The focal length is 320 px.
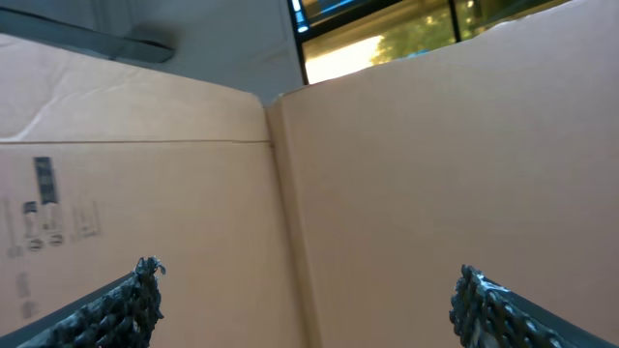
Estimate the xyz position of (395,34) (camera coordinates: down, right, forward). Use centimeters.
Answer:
(-101.6, 61.2, 226.3)

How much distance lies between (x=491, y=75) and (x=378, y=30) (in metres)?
1.940

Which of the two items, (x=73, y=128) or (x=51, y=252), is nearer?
(x=51, y=252)

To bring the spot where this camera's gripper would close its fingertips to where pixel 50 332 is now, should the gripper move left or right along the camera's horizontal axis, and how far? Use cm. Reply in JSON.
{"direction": "left", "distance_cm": 4.7}

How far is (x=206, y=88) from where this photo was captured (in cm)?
69.7

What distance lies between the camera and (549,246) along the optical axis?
572 millimetres

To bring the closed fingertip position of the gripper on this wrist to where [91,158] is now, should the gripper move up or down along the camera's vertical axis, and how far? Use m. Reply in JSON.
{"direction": "up", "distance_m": 0.059}

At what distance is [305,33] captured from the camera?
8.073 feet

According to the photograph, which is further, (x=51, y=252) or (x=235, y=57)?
(x=235, y=57)

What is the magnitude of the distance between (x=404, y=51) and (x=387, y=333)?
2022 mm

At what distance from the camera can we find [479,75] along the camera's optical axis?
1.947ft

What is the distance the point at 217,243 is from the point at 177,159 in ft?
0.638

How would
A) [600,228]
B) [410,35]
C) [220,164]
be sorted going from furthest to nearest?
[410,35], [220,164], [600,228]

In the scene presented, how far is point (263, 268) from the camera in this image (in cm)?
79.9

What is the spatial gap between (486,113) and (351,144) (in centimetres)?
28.8

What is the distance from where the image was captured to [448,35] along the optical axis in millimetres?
2110

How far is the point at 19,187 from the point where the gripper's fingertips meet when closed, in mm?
465

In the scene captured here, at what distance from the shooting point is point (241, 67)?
8.274 ft

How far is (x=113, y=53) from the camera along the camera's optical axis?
2.312 m

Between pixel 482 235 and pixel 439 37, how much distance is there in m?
1.923

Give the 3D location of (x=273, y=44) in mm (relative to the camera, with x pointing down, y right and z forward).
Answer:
(-1007, -288, 2433)

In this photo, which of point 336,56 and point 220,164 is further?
point 336,56

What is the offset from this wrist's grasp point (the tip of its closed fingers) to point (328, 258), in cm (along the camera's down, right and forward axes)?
(18.7, 4.8, 73.0)

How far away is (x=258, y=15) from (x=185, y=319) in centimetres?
239.5

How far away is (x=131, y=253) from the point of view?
1.647ft

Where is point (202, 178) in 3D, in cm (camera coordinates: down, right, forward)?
(0.8, -22.5, 65.5)

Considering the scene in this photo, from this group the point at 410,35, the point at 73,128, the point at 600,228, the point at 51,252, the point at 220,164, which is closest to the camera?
the point at 51,252
